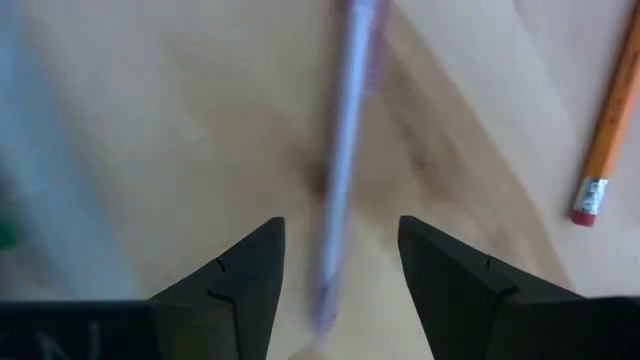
- end effector tip to the orange pencil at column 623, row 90 distance: 4.8 in
